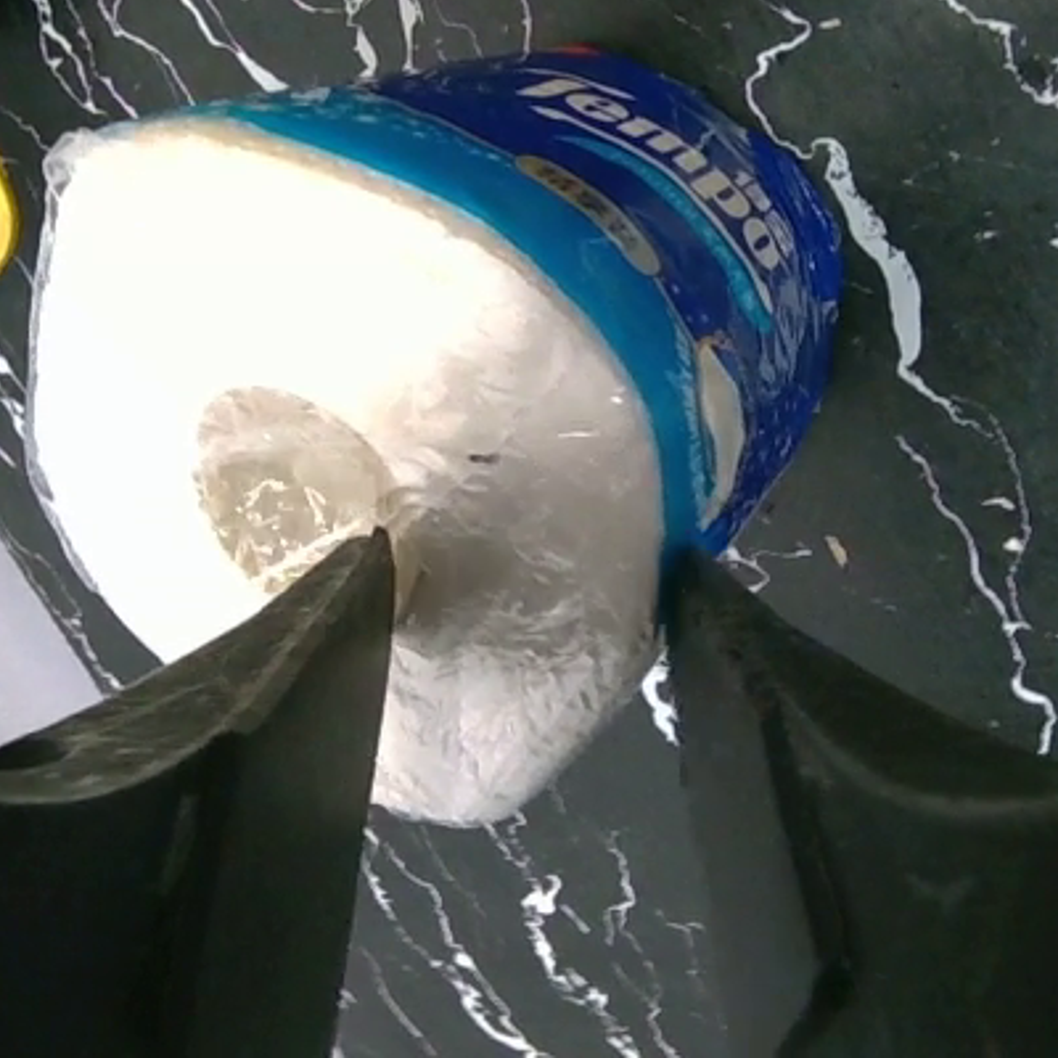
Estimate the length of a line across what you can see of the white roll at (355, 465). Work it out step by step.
Physical size ≈ 10.3 cm
Opposite edges: (44, 256), (650, 663)
Size in the image = √((650 − 44)² + (663 − 256)²) = 730 px
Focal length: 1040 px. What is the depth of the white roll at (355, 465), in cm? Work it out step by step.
Depth = focal length × physical size ÷ size in the image = 1040 × 10.3 ÷ 730 = 14.7 cm
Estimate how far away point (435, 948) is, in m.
0.373
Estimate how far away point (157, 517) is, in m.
0.162
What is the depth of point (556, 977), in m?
0.346
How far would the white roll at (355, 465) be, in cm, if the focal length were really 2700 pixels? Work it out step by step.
Depth = focal length × physical size ÷ size in the image = 2700 × 10.3 ÷ 730 = 38.1 cm
